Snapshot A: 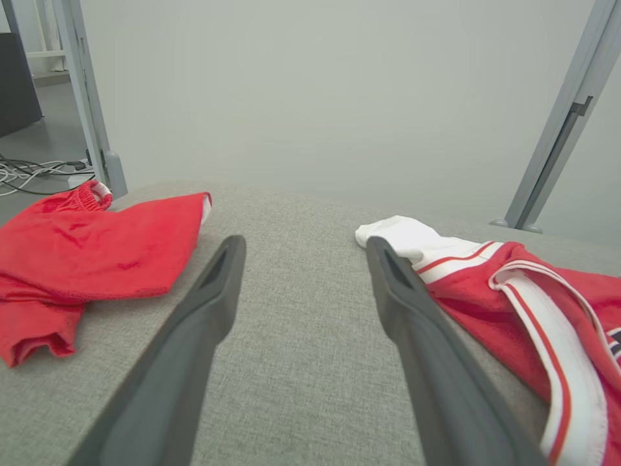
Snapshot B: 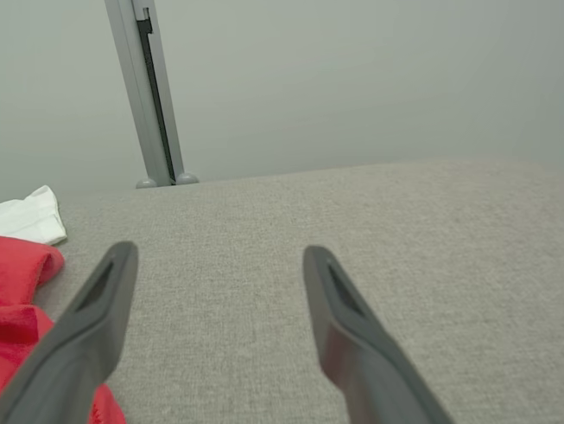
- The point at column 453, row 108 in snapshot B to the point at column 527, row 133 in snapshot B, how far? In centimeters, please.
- Approx. 13.0 centimetres.
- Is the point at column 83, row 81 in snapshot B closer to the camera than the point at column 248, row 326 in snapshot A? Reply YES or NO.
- NO.
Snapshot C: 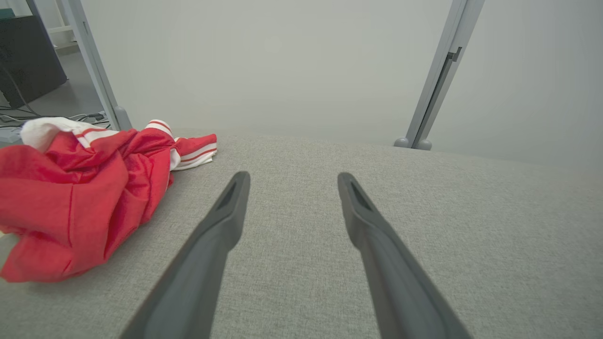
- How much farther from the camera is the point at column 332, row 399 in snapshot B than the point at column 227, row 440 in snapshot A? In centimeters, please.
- 2.6 centimetres.
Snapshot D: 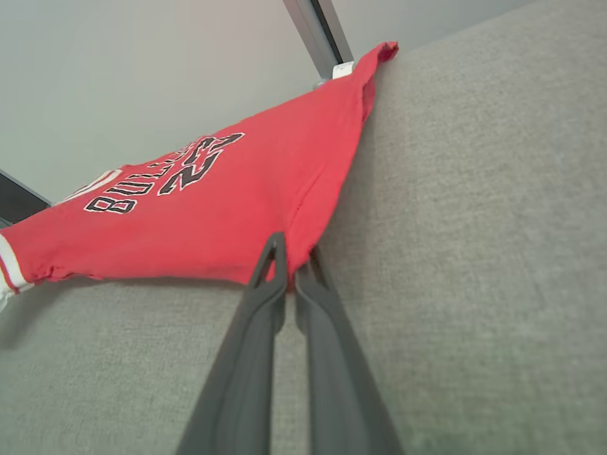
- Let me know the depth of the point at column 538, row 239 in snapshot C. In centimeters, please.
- Approx. 24.8 centimetres.
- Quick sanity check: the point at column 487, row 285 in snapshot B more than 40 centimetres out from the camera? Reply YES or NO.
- NO.
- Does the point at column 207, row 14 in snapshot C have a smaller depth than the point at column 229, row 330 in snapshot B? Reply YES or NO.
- NO.
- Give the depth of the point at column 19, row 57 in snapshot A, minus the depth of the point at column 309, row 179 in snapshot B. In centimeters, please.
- 103.2 centimetres.
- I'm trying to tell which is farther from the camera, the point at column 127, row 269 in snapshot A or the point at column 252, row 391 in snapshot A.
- The point at column 127, row 269 in snapshot A.
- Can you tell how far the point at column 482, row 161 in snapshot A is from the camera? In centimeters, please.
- Approx. 60.9 centimetres.
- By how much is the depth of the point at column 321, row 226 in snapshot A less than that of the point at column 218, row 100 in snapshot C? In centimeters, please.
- 36.3 centimetres.
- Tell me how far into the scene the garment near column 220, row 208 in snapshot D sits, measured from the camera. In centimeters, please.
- Approx. 18.4 centimetres.
